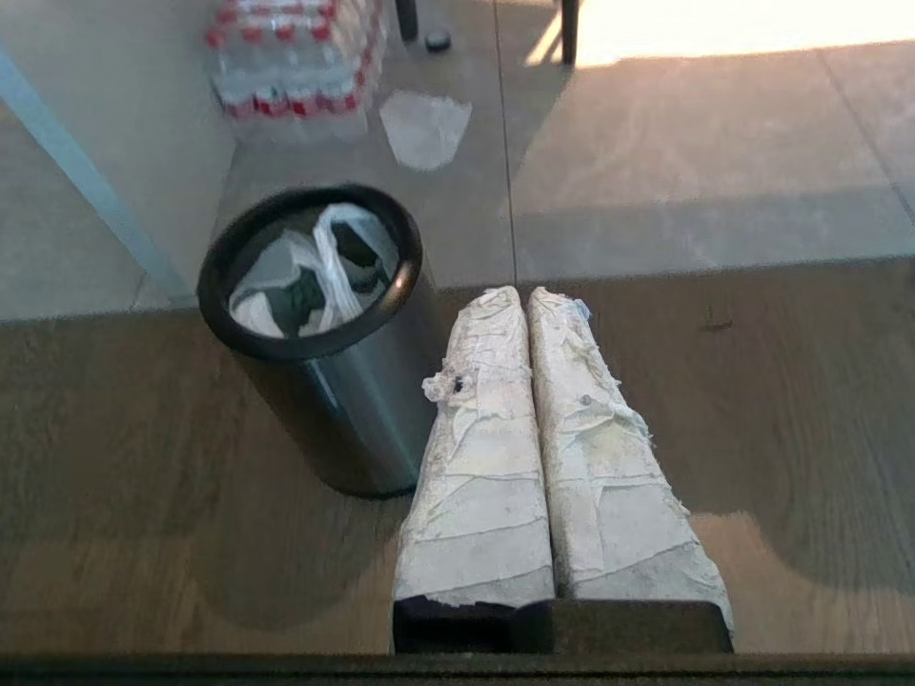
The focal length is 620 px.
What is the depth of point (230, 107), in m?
1.111
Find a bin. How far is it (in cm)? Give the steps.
Location: (338, 377)
Endpoints: (241, 366), (435, 321)
Size in the image = sqrt((435 - 241)**2 + (366 - 321)**2) = 199 px
Physical size ~ 18.1 cm
Depth = focal length * physical size / size in the image = 620 * 18.1 / 199 = 56.4 cm
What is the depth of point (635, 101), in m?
1.166
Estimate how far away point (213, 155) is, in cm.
107.8
